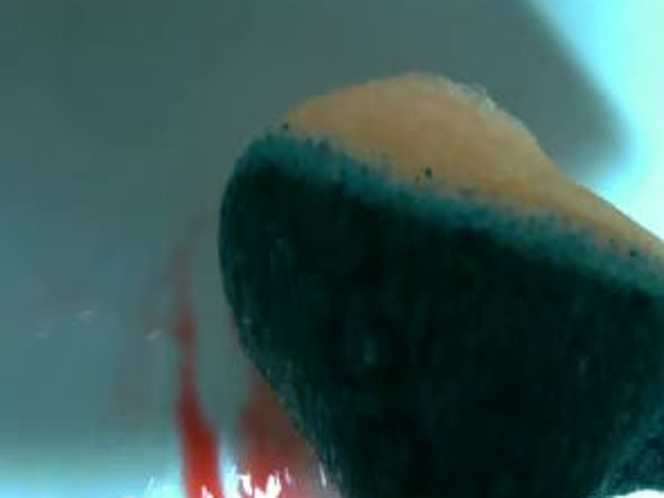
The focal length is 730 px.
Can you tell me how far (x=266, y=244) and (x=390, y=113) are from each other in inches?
0.88

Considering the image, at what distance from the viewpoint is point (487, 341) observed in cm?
7.1

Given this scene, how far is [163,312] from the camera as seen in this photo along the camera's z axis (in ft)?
0.311

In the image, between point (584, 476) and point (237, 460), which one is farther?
point (237, 460)

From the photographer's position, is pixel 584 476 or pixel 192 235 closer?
pixel 584 476

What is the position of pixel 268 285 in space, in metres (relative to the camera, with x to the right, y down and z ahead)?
(-0.007, 0.004, 0.085)

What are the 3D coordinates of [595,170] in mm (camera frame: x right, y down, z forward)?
(39, -12, 104)

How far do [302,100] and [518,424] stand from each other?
0.156 feet

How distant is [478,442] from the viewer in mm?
69

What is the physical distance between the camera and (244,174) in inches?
3.49

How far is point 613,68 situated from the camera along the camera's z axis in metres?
0.098

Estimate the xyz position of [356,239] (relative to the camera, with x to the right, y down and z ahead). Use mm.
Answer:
(3, -1, 78)

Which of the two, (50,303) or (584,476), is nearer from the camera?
(584,476)

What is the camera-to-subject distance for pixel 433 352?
0.071m

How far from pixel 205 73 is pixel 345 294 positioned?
0.032m

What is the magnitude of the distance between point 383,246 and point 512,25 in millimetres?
39

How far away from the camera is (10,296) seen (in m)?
0.093

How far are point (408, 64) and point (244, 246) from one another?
31mm

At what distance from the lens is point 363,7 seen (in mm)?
91

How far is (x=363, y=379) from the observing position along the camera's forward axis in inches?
2.86

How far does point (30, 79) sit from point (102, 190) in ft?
0.045
